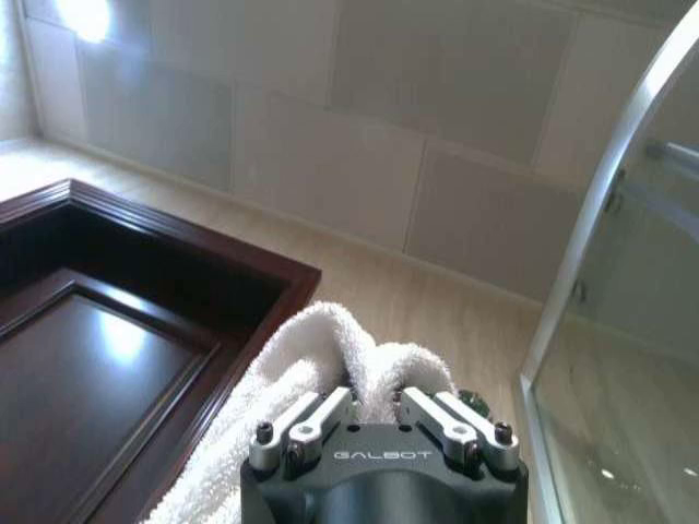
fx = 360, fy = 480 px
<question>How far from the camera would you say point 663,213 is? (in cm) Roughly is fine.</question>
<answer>48</answer>
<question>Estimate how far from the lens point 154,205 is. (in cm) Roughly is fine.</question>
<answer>110</answer>
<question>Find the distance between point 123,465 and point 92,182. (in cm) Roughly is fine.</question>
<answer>82</answer>
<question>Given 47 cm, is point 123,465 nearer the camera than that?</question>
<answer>no</answer>
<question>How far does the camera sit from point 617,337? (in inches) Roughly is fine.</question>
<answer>23</answer>
